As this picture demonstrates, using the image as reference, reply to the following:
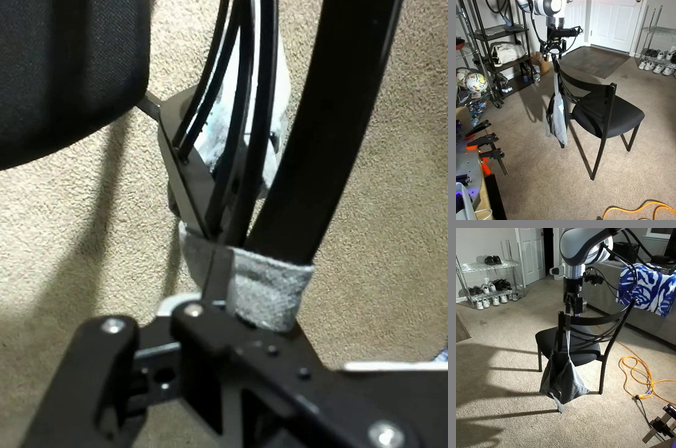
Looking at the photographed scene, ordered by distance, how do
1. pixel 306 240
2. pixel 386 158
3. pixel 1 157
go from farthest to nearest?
pixel 386 158
pixel 1 157
pixel 306 240

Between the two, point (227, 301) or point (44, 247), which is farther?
point (44, 247)

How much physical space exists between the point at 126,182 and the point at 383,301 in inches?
29.04

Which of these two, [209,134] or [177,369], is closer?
[177,369]

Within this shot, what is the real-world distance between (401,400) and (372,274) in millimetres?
1153

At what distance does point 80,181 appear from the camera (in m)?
1.056

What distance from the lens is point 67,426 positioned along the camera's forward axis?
0.082 metres

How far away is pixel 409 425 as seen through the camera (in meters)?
0.068

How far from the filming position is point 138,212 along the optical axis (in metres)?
1.088

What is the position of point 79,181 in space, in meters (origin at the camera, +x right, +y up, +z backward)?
(-0.317, 0.093, -1.056)

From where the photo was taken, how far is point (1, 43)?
50.1cm

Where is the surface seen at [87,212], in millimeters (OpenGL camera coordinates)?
(-309, 28, -1083)

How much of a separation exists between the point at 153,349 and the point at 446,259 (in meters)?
1.211

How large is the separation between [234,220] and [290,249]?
0.061 m

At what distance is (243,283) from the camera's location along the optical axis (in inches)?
6.84

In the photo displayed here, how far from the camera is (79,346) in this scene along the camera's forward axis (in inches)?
4.12

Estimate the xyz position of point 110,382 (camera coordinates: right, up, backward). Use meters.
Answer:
(-0.022, -0.031, -0.092)

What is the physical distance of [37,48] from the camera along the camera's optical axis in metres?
0.506

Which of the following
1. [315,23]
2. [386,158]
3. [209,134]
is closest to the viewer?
[209,134]

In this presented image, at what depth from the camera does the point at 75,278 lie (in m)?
1.147

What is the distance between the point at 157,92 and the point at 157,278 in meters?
0.443

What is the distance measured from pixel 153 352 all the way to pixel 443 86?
1.066 metres

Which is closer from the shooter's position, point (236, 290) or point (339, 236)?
point (236, 290)
